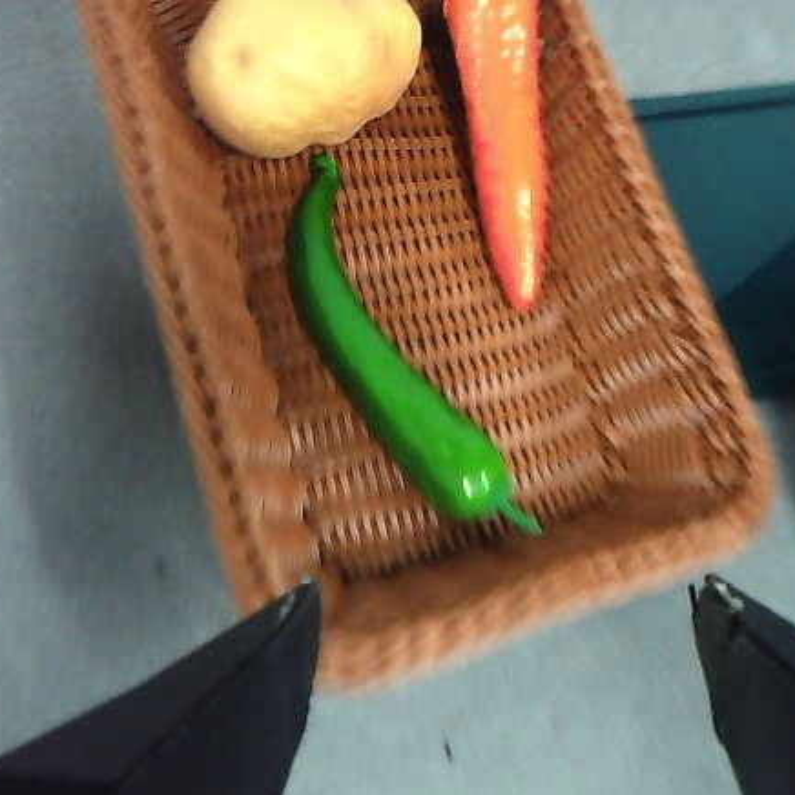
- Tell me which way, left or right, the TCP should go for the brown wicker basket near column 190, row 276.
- Left.
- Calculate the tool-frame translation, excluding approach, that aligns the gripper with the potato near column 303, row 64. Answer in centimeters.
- 7.5 centimeters left; 9.3 centimeters up.
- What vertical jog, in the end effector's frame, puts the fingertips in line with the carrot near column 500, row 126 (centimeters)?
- 7.3 centimeters up.
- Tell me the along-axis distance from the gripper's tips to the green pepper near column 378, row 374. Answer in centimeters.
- ~17.4 centimeters.
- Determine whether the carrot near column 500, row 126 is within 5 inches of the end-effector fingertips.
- Nope.
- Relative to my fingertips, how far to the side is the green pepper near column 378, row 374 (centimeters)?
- 4.8 centimeters left.
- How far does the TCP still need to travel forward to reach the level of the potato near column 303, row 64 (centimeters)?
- ~21.6 centimeters.
